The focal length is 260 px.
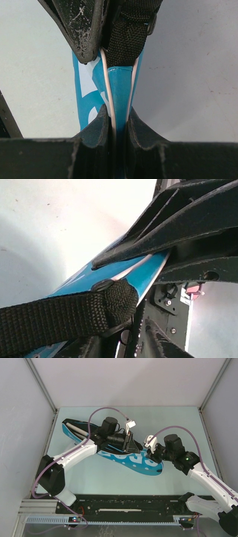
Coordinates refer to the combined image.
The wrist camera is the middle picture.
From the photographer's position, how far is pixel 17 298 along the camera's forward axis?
0.331m

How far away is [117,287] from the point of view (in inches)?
5.07

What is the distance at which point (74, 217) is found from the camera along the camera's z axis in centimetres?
42.4

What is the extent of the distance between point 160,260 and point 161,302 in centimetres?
33.0

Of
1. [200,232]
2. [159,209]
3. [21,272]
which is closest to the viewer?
[200,232]

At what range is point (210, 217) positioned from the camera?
5.33 inches

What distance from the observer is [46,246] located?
378 mm

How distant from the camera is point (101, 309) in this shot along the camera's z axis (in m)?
0.115

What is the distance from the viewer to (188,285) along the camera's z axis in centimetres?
55.0

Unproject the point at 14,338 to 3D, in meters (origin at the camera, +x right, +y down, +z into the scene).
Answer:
(-0.042, 0.028, 0.105)

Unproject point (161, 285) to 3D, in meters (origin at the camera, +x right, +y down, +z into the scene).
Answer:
(0.082, 0.033, 0.498)

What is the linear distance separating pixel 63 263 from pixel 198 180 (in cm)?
26.1

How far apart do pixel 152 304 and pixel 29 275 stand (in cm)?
22.6

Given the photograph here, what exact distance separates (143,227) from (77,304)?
0.104m

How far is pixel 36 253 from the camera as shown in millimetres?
365

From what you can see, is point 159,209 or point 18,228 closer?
point 159,209

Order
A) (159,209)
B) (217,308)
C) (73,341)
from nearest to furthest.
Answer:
(73,341)
(159,209)
(217,308)

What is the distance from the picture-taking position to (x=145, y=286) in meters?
0.149

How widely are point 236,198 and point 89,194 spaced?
363 millimetres

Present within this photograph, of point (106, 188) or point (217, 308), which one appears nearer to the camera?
point (106, 188)

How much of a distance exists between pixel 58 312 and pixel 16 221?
0.934ft

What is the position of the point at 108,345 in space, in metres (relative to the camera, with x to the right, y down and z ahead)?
(-0.005, 0.038, 0.128)

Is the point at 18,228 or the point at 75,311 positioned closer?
the point at 75,311
